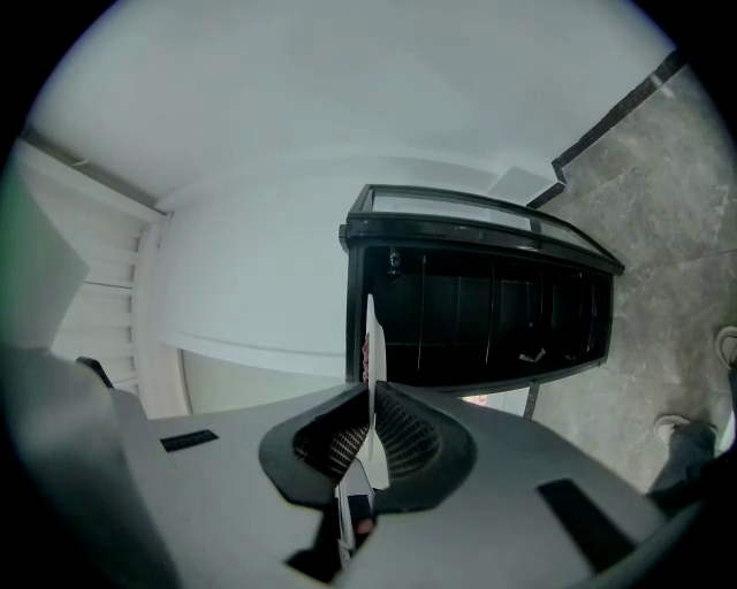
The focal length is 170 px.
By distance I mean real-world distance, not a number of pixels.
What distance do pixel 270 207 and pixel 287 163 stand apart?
0.871 ft

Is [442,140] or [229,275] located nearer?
[442,140]

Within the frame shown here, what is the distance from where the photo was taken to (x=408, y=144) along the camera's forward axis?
0.669 m

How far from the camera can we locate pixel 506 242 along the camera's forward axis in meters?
0.328

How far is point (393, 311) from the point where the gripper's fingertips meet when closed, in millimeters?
560

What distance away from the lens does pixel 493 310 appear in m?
0.655

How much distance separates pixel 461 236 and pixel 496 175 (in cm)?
80.1

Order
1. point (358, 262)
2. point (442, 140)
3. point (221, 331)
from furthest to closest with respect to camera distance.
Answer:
point (221, 331) → point (442, 140) → point (358, 262)

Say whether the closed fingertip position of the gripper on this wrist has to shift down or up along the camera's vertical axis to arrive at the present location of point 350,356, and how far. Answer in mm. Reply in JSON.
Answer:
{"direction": "down", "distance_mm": 86}

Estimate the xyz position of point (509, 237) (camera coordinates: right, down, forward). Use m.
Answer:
(0.315, -0.125, 0.324)

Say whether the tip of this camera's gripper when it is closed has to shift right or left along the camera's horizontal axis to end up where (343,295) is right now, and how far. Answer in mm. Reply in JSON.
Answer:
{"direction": "left", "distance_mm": 120}

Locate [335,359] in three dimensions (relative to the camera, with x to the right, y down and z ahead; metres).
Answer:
(-0.166, 0.319, 0.788)

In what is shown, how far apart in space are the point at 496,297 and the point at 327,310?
0.772 meters

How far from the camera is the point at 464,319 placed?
65.5cm

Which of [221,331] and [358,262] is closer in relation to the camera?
[358,262]

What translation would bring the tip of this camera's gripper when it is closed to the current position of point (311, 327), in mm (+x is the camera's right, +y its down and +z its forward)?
(-281, 117, 709)

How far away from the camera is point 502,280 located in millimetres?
654

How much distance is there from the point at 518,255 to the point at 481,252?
0.108 meters

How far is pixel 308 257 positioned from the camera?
2.767 feet

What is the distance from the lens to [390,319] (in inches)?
25.95

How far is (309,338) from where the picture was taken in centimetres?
81.1

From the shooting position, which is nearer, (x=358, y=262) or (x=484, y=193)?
(x=358, y=262)

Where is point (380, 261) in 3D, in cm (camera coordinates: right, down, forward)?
(2.6, -8.1, 45.2)

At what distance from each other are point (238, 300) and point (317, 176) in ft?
2.694

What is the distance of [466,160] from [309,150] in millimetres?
795

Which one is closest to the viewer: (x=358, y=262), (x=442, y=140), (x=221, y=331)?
(x=358, y=262)

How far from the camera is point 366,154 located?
28.84 inches
